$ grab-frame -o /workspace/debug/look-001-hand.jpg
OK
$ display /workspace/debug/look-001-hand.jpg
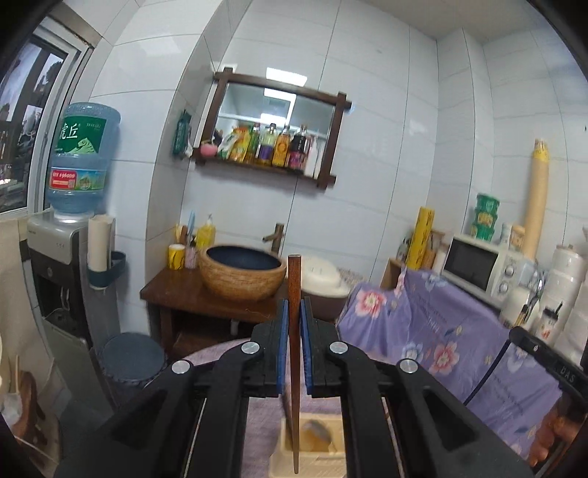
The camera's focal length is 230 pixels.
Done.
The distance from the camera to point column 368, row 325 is 85 cm.
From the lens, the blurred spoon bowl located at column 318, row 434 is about 23 cm away.
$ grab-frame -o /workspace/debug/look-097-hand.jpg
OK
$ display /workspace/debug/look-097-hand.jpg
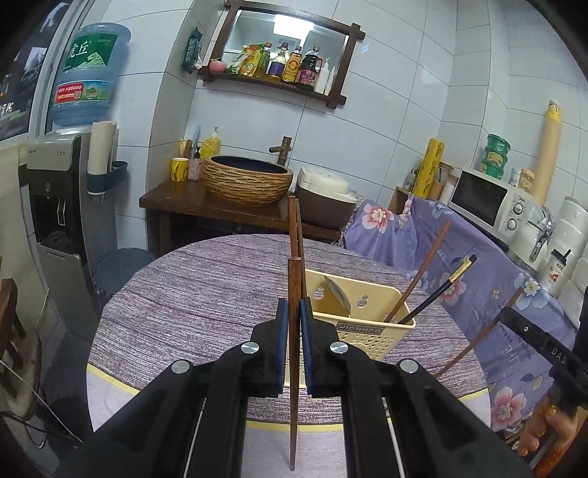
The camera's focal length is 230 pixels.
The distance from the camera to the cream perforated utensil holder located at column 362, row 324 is 20 cm.
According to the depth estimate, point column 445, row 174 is 102 cm from the camera.
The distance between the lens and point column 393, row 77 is 95 cm.
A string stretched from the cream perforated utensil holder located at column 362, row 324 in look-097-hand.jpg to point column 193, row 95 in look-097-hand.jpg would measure 126 cm.
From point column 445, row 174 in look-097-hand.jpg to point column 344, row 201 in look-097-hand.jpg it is 76 cm.
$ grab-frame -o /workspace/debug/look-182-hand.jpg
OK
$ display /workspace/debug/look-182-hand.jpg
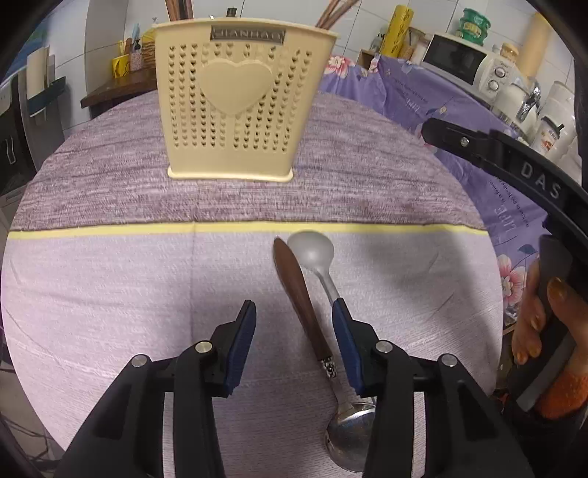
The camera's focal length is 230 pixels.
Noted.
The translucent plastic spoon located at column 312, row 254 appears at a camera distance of 18 cm.
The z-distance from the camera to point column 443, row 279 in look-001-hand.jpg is 97 cm.
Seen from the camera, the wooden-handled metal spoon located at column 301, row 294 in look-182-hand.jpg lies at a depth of 15 cm.
